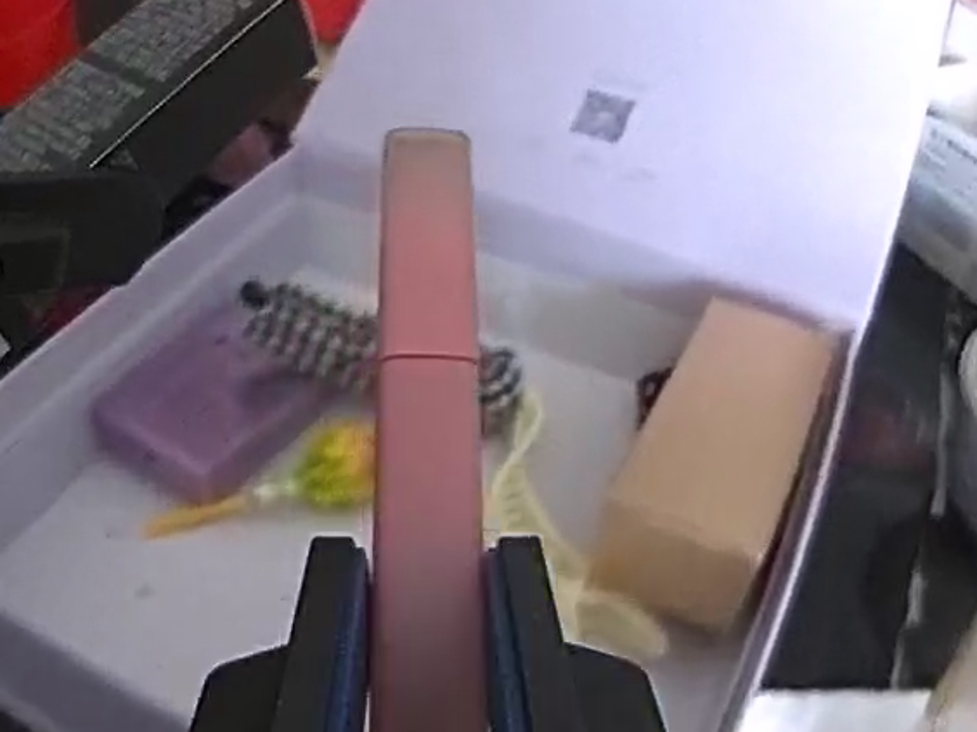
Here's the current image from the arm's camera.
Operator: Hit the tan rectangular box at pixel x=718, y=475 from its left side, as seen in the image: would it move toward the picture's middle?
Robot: no
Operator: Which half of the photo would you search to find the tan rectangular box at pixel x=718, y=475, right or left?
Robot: right
